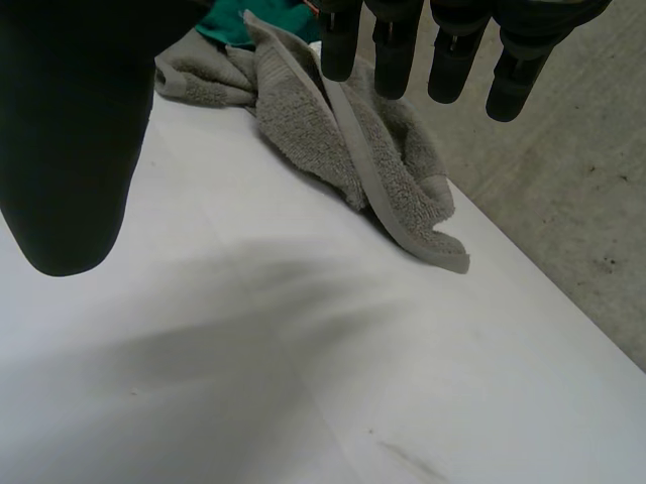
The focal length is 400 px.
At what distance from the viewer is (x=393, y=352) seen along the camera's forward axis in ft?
0.83

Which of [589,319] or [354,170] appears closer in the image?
[354,170]

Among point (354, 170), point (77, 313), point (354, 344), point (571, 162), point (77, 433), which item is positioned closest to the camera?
point (77, 433)

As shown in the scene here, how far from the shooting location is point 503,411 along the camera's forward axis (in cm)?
27.4

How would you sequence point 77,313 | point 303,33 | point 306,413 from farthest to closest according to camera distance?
1. point 303,33
2. point 306,413
3. point 77,313

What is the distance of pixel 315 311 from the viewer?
0.781 ft

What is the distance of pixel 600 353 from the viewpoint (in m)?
0.48

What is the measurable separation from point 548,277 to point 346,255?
1.480ft

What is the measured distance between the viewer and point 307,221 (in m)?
0.30

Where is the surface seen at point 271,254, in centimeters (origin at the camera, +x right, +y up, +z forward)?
(-3.1, -1.0, 25.3)

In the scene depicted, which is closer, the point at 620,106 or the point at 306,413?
the point at 306,413

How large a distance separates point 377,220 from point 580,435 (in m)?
0.24

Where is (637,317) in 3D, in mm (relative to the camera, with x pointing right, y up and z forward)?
(434, -107, 538)

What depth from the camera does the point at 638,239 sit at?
1.756ft

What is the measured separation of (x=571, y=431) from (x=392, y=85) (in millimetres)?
311

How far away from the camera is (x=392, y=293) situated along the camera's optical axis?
0.30 m

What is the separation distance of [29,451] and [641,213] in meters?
0.67

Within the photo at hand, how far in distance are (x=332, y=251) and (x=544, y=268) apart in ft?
1.52

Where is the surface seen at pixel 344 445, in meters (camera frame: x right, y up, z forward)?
(0.012, -0.096, 0.183)

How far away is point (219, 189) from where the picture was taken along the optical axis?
274mm

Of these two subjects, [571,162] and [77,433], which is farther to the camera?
[571,162]

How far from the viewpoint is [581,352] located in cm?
44.9

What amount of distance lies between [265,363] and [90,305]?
3.21 inches
